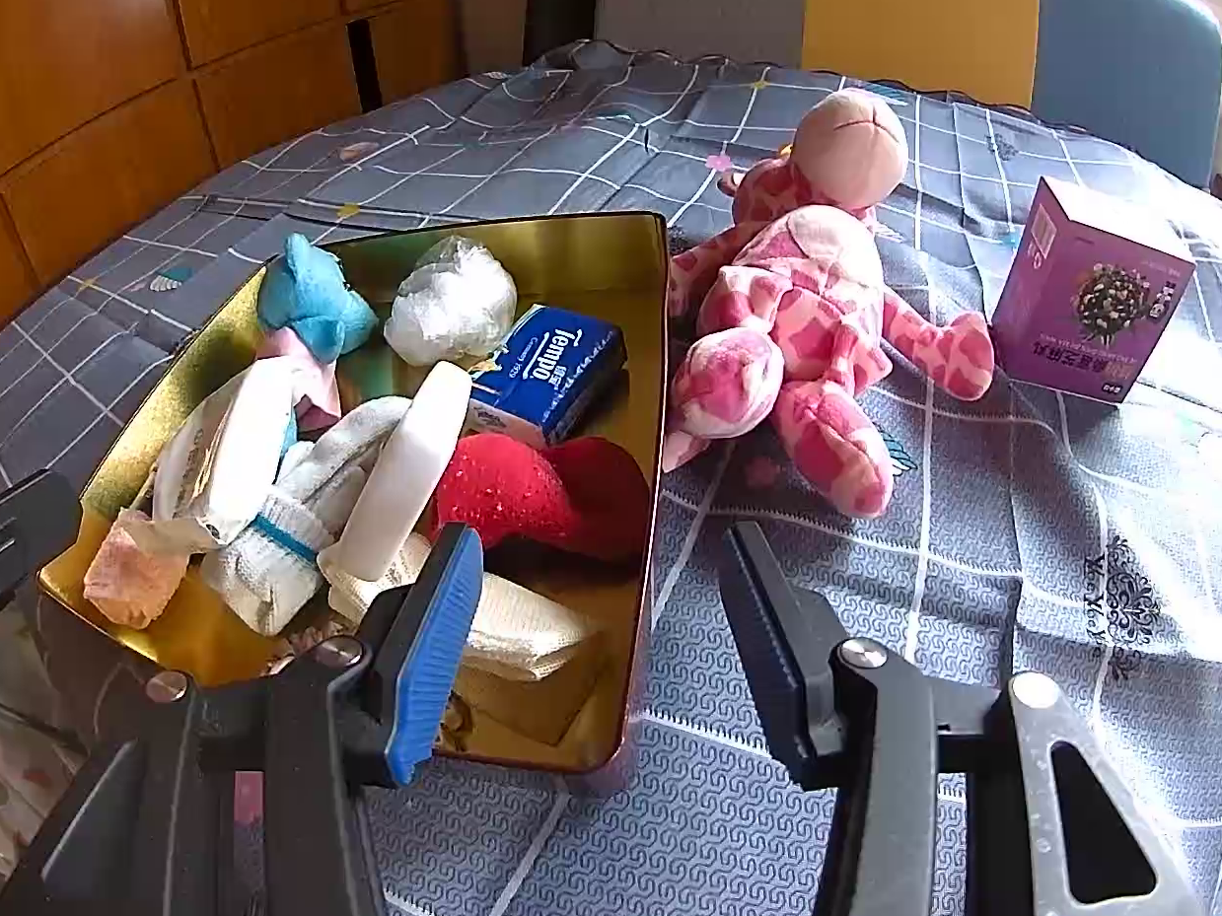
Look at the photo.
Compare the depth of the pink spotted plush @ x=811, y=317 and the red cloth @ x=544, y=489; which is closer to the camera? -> red cloth
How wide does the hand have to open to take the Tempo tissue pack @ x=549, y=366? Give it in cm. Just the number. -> 5.0
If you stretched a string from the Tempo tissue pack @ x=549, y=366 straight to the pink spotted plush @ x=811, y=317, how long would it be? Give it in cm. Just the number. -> 11.7
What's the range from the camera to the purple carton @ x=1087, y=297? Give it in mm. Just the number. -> 259
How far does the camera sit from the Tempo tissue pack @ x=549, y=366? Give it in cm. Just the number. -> 26.8
